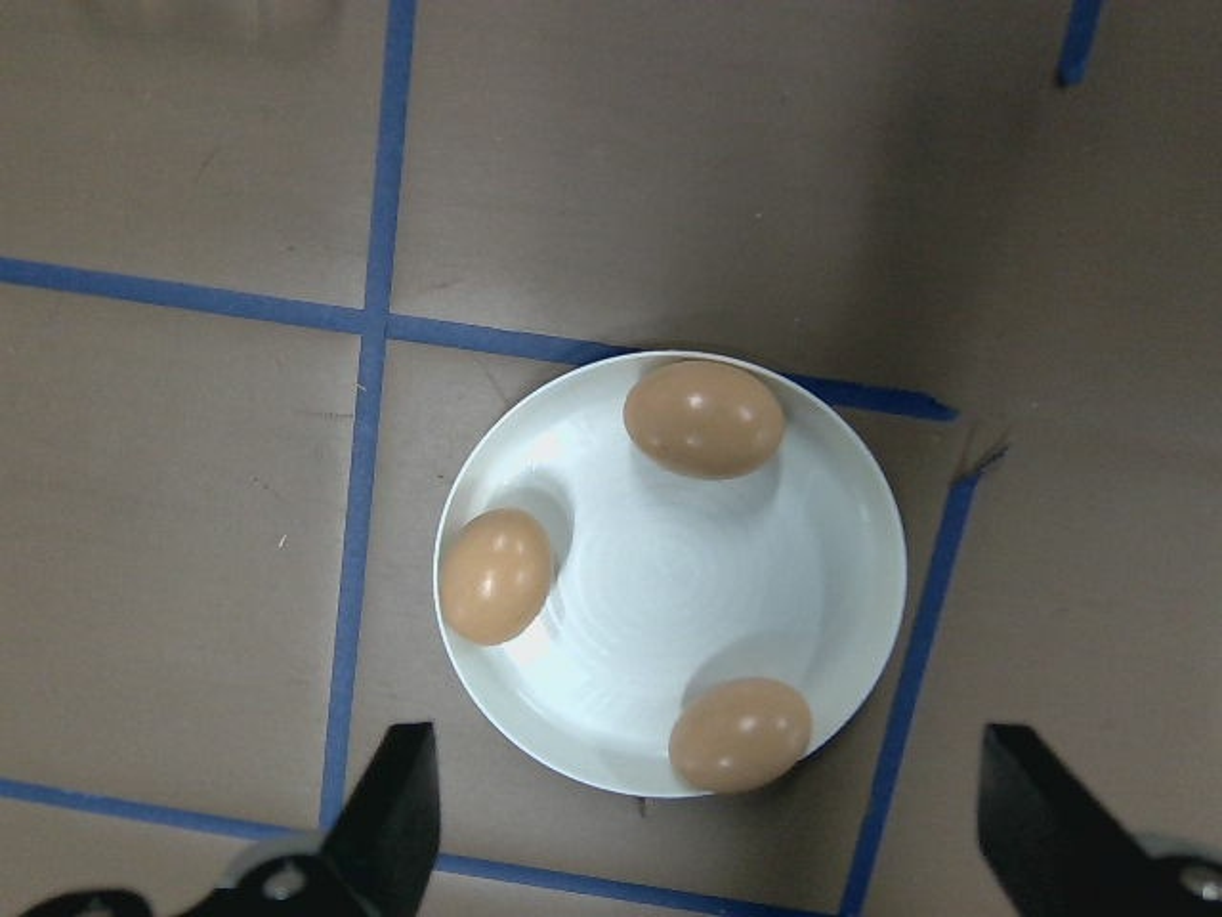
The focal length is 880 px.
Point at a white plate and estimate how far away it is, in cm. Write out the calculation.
Position in the image: (694, 583)
Edges: (451, 655), (887, 485)
Size in the image = sqrt((887 - 451)^2 + (655 - 485)^2) = 468 px
True size: about 18.5 cm
Depth = focal length * true size / size in the image = 880 * 18.5 / 468 = 34.8 cm
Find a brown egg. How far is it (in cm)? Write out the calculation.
Position in the image: (493, 587)
Edges: (459, 633), (534, 520)
Size in the image = sqrt((534 - 459)^2 + (633 - 520)^2) = 136 px
True size: about 5.1 cm
Depth = focal length * true size / size in the image = 880 * 5.1 / 136 = 33.0 cm
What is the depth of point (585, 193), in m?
0.329
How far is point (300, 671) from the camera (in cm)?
38.4
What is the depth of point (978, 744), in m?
0.376
